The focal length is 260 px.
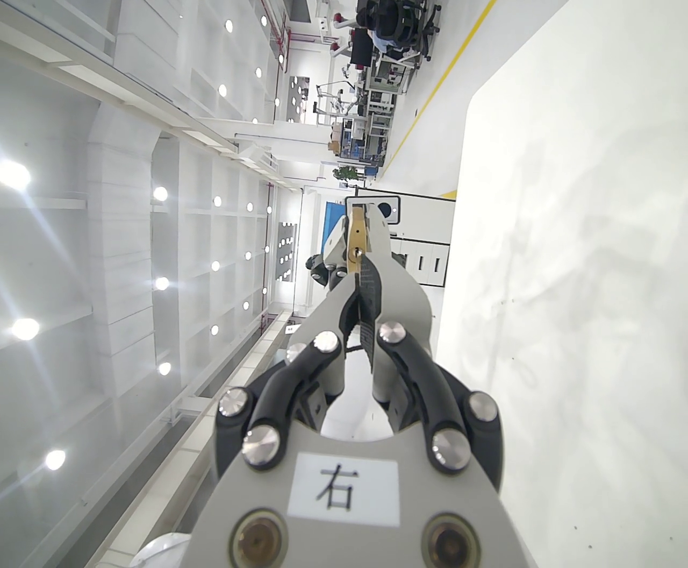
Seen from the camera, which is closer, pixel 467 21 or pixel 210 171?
pixel 467 21

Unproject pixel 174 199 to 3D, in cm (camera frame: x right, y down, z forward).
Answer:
(-271.8, -124.8, 400.1)

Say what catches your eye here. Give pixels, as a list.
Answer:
- keyhole [353, 251]

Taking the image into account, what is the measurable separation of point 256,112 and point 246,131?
4.482 feet

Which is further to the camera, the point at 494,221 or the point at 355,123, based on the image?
the point at 355,123

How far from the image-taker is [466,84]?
2238mm

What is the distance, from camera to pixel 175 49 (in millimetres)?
3485

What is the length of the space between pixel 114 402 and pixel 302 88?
743.6cm

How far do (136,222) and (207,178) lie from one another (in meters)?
1.749

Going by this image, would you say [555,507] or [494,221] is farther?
[494,221]

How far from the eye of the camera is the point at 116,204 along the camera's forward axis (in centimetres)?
307.6

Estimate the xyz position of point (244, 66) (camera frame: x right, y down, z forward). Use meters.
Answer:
(-2.129, -4.503, 5.207)

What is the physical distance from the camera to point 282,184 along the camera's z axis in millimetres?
6494

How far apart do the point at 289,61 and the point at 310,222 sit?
412.5 cm

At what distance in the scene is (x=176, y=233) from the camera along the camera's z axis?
407.7 centimetres

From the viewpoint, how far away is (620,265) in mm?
189

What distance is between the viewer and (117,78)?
2.392 m

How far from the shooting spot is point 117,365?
3.258 metres
